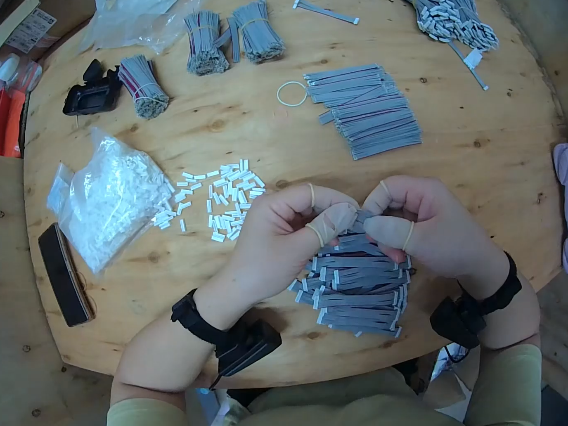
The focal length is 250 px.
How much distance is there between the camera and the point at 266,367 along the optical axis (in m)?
0.261

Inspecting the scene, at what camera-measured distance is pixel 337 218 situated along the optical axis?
0.185m

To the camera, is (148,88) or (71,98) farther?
(71,98)

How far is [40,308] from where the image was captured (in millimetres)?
288

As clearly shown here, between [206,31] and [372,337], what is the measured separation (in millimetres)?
396

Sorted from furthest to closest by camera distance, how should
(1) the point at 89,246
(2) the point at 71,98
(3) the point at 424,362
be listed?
(3) the point at 424,362
(2) the point at 71,98
(1) the point at 89,246

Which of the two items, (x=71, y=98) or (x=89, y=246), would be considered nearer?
(x=89, y=246)

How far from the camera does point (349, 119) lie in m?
0.245

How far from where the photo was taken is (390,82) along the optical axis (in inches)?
9.56

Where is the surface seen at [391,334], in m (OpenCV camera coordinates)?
(0.128, 0.135, 0.246)

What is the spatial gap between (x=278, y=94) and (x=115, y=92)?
0.236 metres

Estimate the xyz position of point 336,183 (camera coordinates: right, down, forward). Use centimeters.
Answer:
(5.5, -3.0, 25.6)

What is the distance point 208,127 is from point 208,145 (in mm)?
21

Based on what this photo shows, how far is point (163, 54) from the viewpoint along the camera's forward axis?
0.273 m

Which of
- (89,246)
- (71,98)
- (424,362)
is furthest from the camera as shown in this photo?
(424,362)

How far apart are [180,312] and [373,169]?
230 millimetres

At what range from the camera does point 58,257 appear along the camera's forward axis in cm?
26.4

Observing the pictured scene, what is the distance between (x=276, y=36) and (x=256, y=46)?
2.5 centimetres

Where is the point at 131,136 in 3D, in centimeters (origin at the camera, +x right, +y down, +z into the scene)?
(-19.2, -10.0, 27.1)

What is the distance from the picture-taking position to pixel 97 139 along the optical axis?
228 mm

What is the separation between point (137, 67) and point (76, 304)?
1.139ft

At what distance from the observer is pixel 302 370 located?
0.849 feet
